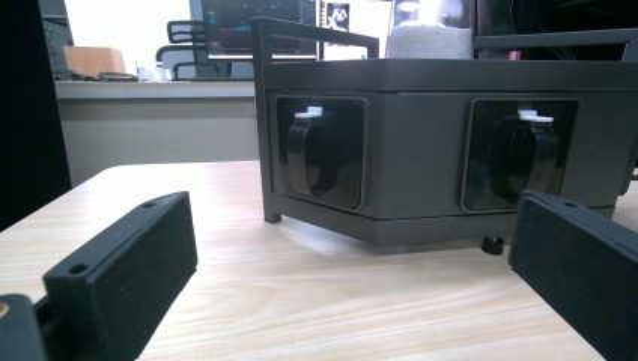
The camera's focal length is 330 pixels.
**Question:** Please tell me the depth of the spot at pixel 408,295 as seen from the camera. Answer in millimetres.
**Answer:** About 212 millimetres.

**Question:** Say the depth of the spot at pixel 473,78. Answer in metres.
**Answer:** About 0.219 metres from the camera.

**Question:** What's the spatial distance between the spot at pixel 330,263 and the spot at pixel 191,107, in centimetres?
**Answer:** Close to 146.7 centimetres.

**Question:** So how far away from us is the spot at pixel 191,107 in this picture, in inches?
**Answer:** The spot at pixel 191,107 sits about 60.0 inches away.

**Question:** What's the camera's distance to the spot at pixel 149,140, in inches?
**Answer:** Roughly 60.5 inches.

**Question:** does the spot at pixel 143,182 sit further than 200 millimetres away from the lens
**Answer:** Yes.

